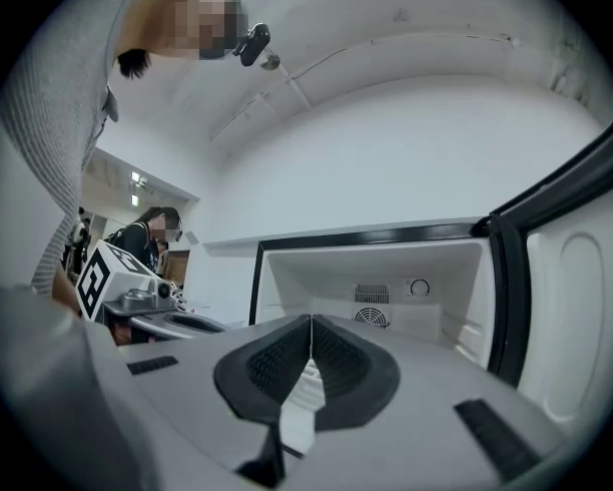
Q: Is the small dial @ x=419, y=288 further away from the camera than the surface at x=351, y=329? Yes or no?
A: yes
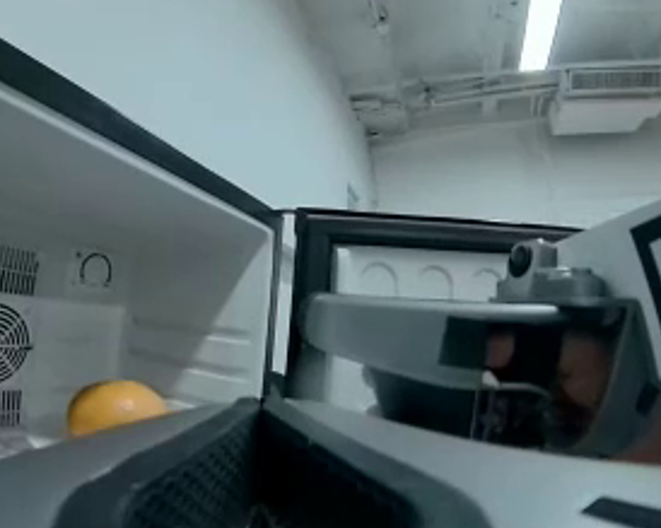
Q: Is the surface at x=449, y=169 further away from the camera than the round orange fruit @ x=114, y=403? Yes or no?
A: yes
